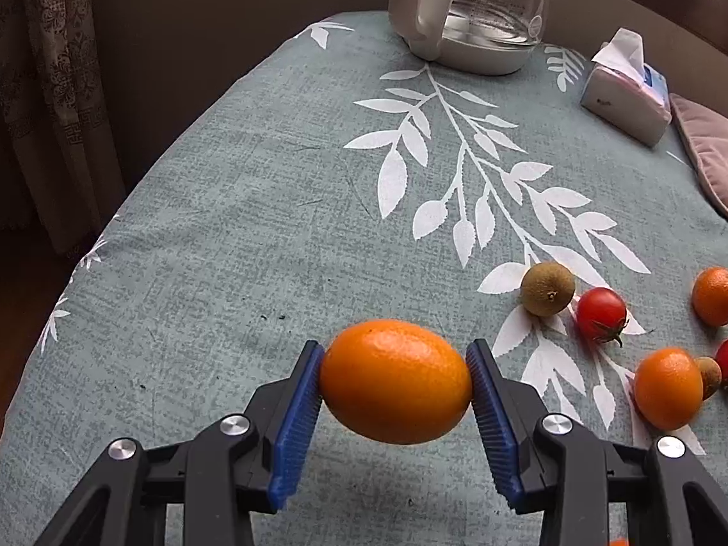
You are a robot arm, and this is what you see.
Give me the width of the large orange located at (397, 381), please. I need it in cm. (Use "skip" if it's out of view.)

4.2 cm.

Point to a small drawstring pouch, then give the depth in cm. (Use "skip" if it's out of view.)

skip

